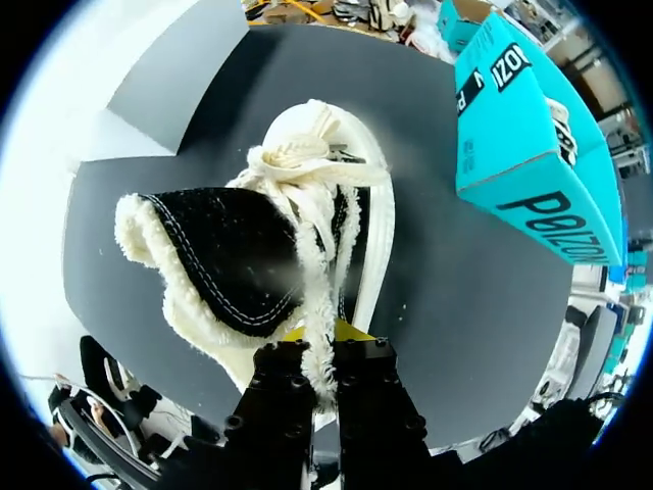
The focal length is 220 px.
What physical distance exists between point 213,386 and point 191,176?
277 mm

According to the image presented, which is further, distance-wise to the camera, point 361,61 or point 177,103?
point 361,61

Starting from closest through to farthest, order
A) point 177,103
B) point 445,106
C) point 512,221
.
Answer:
point 177,103
point 512,221
point 445,106

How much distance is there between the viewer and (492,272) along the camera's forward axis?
8.84 inches

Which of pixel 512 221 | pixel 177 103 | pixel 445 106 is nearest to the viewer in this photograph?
pixel 177 103

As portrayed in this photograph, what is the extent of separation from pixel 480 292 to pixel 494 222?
96 millimetres

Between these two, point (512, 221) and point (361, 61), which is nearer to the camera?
point (512, 221)

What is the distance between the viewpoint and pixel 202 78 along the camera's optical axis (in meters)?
0.204

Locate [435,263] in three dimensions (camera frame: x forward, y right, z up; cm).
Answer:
(22.4, 12.2, -2.4)

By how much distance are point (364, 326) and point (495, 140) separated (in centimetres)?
22.1

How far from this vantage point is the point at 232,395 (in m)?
0.212

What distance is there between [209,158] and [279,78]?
147 millimetres

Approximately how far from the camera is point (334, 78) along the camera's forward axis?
0.760ft

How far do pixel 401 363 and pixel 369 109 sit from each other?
1.028 ft

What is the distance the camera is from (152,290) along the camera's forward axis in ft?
0.706

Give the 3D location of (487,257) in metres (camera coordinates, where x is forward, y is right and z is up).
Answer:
(0.225, 0.207, -0.020)

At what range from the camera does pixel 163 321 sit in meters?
0.214

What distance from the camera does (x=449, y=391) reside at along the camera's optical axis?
217mm

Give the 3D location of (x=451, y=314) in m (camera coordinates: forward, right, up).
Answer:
(0.221, 0.150, -0.088)

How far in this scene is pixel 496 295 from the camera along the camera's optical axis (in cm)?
22.3

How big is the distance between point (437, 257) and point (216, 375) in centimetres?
30.9

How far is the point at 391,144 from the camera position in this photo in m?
0.229
